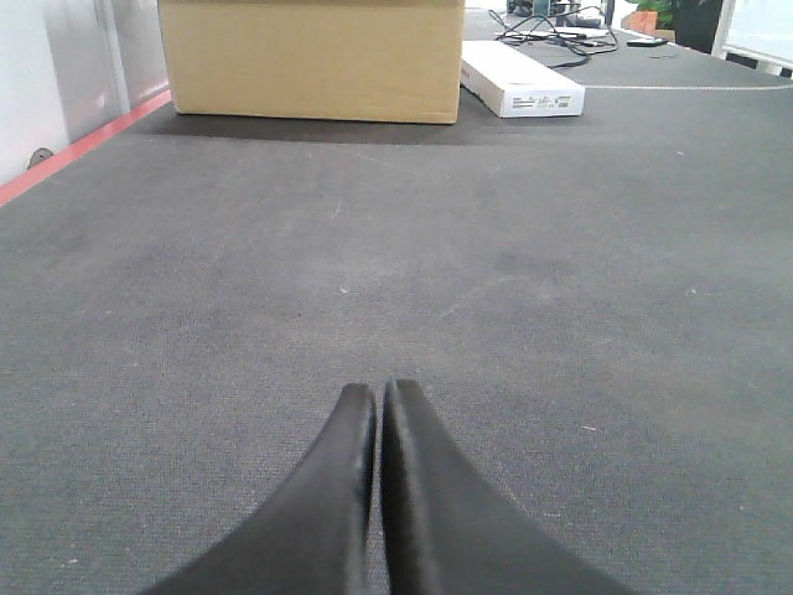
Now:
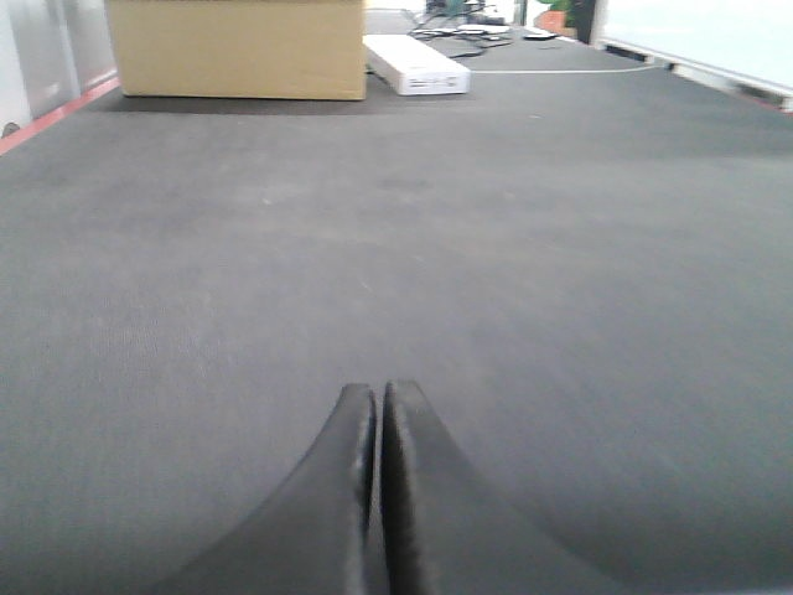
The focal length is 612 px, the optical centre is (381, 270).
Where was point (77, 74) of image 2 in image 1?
[126, 85]
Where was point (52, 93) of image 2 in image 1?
[98, 107]
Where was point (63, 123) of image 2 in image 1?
[101, 150]
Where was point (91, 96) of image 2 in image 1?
[140, 112]
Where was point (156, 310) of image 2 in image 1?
[170, 536]
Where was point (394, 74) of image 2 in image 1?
[492, 91]
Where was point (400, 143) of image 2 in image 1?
[513, 191]
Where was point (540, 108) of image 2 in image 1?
[683, 141]
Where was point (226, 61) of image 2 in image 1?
[294, 75]
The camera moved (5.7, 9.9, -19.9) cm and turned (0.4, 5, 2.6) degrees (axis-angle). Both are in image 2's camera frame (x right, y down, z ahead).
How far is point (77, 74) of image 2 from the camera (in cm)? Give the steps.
Same point in image 1: (126, 85)
Lens distortion: small
With the camera's turn undone = (126, 85) rotated by (-0.4, -5, -2.6) degrees = (53, 95)
Disparity in x = 53 - 77 = -24 px
Pixels from centre = 53 - 381 = -328 px
Depth = (focal length * move right - pixels from centre * move ahead) / disparity = (612 * 5.7 - (-328) * (-19.9)) / (-24) = (3488.4 - 6527.2) / (-24) = -3038.8 / (-24) = 126.6 cm
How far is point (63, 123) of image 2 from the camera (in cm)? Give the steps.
Same point in image 1: (101, 150)
Lens distortion: small
With the camera's turn undone = (101, 150) rotated by (-0.4, -5, -2.6) degrees = (29, 164)
Disparity in y = 164 - 123 = 41 px
Pixels from centre = 164 - 270 = -106 px
Depth = (focal length * move down - pixels from centre * move ahead) / disparity = (612 * 9.9 - (-106) * (-19.9)) / 41 = (6058.8 - 2109.4) / 41 = 3949.4 / 41 = 96.3 cm
